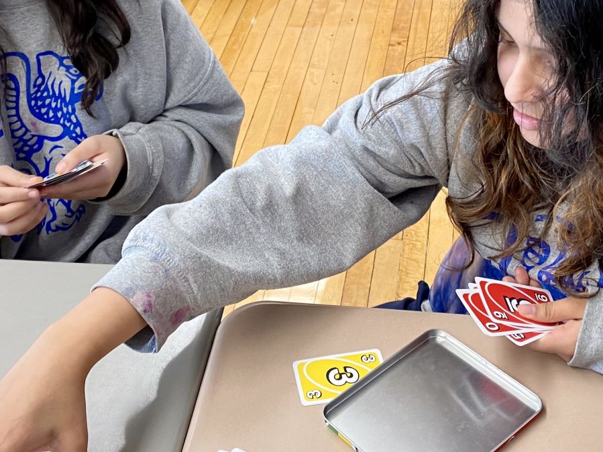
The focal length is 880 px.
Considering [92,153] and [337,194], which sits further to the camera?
[92,153]

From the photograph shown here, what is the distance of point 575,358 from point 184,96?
75 cm

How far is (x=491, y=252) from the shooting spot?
1.01m

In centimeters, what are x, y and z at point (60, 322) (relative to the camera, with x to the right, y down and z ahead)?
(-24, 9, 86)

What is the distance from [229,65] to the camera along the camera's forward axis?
9.25 ft

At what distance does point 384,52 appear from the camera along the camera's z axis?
2.83m

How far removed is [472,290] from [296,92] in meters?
1.89

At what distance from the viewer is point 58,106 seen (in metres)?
1.28

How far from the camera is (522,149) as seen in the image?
2.99 feet

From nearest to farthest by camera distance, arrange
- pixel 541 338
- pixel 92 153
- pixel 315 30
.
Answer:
pixel 541 338 → pixel 92 153 → pixel 315 30

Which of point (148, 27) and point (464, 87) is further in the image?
point (148, 27)

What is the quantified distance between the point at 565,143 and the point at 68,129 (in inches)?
29.9

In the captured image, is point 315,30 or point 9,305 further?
point 315,30

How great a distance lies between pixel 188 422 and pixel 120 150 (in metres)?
0.49

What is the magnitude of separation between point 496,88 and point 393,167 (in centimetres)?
15

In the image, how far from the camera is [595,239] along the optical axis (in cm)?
87

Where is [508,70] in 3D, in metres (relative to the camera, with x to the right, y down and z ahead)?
(0.20, -0.15, 0.85)

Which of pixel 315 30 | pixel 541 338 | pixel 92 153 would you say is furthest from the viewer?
pixel 315 30

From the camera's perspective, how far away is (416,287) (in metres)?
2.07

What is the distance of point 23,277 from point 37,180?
0.15 metres

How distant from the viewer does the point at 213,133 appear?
4.48 ft

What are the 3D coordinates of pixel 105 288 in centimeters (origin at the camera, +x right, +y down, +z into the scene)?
(-20, 6, 88)

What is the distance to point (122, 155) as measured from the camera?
1226mm
